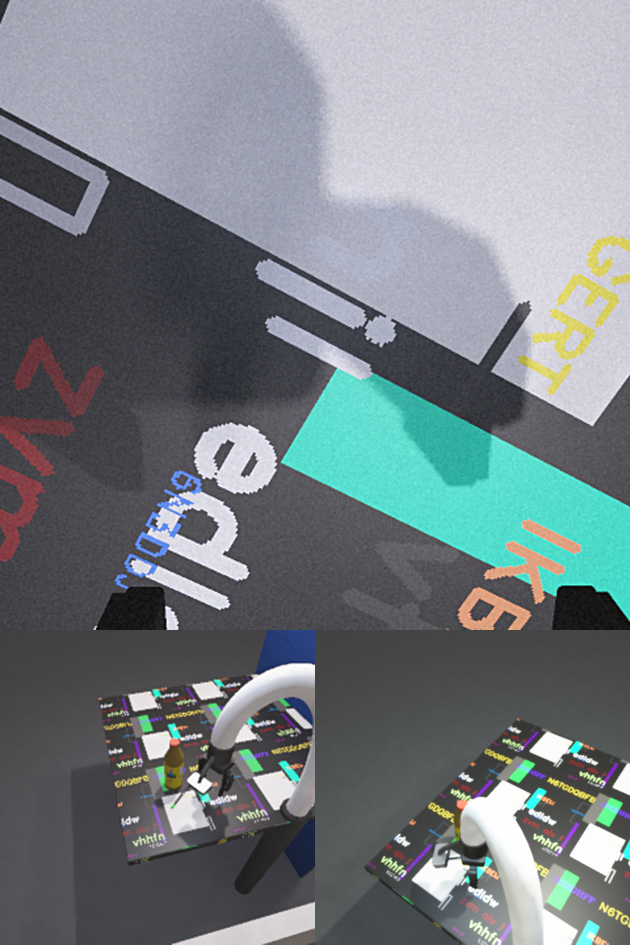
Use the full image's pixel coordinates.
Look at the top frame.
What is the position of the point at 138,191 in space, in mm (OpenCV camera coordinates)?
(-35, -24, 127)

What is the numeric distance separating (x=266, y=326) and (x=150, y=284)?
0.025 meters

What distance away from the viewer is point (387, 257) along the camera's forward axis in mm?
133

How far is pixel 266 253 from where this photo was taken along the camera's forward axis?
13.1 cm

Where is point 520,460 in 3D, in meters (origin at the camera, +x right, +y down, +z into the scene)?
(0.046, 0.032, 0.146)

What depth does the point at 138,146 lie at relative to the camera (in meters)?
0.125

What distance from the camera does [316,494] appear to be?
14.7cm

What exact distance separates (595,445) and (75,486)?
4.57 inches

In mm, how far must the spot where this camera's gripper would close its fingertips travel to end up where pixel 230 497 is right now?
46

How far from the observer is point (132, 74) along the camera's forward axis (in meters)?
0.121

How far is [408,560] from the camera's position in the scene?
0.152 m

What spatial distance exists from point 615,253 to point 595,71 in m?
0.036

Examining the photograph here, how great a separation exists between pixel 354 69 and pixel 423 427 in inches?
2.98

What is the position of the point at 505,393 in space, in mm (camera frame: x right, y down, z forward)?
(41, 17, 142)

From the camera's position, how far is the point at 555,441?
145 mm

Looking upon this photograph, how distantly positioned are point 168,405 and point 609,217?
0.325 ft

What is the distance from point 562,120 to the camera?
0.127 meters

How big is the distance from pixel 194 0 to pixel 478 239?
71 millimetres

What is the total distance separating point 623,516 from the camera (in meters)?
0.151
